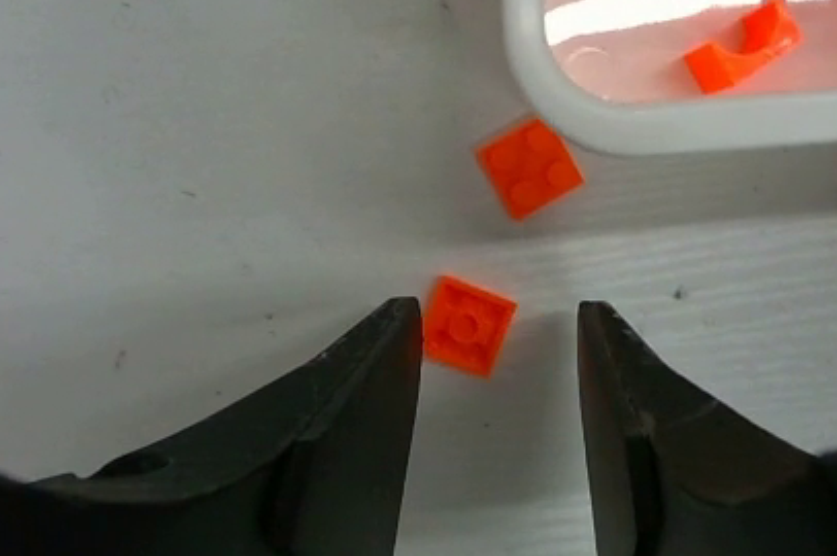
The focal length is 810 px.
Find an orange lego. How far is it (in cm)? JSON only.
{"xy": [469, 320], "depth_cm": 15.9}
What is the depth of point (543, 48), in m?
0.10
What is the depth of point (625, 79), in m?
0.16
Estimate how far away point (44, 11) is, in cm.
14.8
